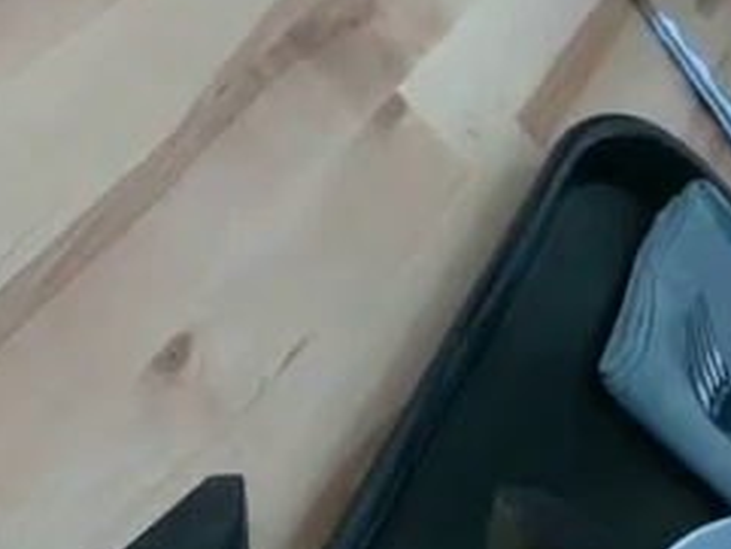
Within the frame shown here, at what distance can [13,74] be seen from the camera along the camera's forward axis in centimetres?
29.5

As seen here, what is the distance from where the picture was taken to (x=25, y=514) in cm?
24.2

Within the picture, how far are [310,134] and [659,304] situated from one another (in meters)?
0.158

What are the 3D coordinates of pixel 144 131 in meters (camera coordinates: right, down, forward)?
(-0.071, -0.045, 0.314)

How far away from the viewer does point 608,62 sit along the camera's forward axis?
48.6 centimetres

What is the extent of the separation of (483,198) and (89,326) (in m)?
0.178

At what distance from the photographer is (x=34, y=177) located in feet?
0.935

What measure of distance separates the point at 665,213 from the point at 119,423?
0.263 metres

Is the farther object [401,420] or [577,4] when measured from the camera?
[577,4]

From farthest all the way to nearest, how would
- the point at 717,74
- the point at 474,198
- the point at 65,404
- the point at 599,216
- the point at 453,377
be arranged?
1. the point at 717,74
2. the point at 599,216
3. the point at 474,198
4. the point at 453,377
5. the point at 65,404

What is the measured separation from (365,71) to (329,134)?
0.130 ft

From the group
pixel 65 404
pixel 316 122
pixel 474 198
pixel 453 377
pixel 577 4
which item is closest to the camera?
pixel 65 404

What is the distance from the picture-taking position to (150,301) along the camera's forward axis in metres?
0.289

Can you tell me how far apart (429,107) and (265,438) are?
16.5cm

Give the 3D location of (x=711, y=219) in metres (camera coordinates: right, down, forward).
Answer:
(0.146, -0.022, 0.435)

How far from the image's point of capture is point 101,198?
0.295 m

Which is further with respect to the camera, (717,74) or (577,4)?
(717,74)

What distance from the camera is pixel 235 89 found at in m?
0.343

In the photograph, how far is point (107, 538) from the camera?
252 millimetres

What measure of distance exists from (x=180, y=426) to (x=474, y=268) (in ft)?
0.466

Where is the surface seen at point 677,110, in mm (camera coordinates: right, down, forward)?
(152, -79, 503)

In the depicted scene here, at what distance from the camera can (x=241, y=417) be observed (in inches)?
11.44

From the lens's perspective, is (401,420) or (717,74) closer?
(401,420)
